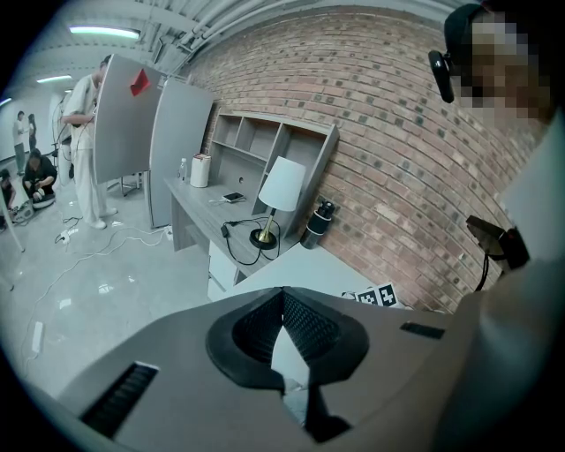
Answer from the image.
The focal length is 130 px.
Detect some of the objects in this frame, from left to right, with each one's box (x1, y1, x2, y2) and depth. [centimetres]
- clear plastic bottle: [177, 158, 188, 184]; 77.8 cm
- white cylindrical canister: [190, 154, 211, 188]; 78.7 cm
- smartphone: [222, 192, 245, 203]; 87.4 cm
- white table lamp: [250, 157, 306, 249]; 46.5 cm
- black water bottle: [300, 201, 335, 249]; 60.6 cm

